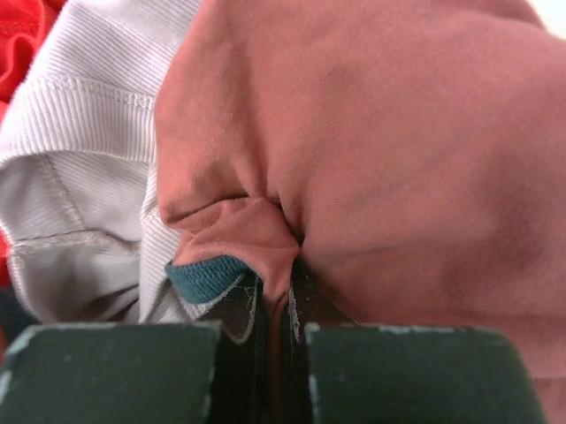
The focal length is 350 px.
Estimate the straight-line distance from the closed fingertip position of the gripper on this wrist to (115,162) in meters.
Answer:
0.082

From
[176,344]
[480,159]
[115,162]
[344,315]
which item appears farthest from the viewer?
[115,162]

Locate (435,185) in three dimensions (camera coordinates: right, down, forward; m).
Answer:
(0.050, -0.009, 0.112)

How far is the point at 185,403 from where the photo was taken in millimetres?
30

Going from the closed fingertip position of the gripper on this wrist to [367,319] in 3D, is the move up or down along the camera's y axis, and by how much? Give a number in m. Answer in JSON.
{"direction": "down", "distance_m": 0.019}

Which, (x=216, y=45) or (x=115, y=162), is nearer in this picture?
(x=216, y=45)

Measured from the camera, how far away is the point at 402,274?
0.400ft

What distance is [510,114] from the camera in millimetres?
107

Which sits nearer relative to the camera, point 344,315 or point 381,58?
point 344,315

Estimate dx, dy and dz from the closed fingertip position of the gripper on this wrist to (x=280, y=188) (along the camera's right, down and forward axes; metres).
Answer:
(0.002, -0.029, -0.026)

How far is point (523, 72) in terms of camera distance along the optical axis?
0.107 meters

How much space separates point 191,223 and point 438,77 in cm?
9.6

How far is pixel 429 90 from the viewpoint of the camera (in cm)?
11.2

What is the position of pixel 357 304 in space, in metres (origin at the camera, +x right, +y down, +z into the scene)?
(0.028, 0.034, 0.128)

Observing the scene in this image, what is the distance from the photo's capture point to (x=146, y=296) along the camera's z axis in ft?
0.435

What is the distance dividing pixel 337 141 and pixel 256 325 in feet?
0.231

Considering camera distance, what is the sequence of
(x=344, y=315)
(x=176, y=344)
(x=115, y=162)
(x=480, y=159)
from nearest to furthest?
(x=176, y=344)
(x=344, y=315)
(x=480, y=159)
(x=115, y=162)

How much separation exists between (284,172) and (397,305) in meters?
0.063

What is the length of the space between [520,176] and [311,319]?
8.4cm

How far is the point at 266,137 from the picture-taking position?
123 mm

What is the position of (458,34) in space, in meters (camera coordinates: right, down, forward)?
(0.058, -0.059, 0.113)

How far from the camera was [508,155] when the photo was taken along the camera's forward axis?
0.355 feet

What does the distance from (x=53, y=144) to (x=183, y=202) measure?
0.173ft

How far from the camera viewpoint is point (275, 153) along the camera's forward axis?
0.122 metres

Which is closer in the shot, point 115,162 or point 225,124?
point 225,124

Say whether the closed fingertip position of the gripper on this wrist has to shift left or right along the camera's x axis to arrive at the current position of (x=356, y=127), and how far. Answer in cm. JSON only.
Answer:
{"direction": "right", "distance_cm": 2.7}

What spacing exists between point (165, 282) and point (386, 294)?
8.3 centimetres
